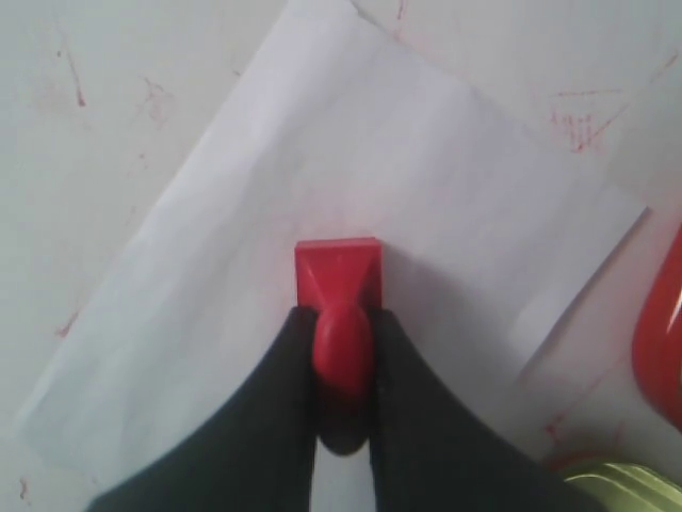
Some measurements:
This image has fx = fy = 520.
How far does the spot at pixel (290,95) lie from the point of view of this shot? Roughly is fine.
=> Approximately 14 centimeters.
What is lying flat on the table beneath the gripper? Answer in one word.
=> Paper
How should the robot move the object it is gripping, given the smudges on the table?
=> Hold it steady and avoid smearing.
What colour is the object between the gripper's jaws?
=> The object between the jaws is red.
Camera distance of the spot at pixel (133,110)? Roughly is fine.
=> Approximately 14 centimeters.
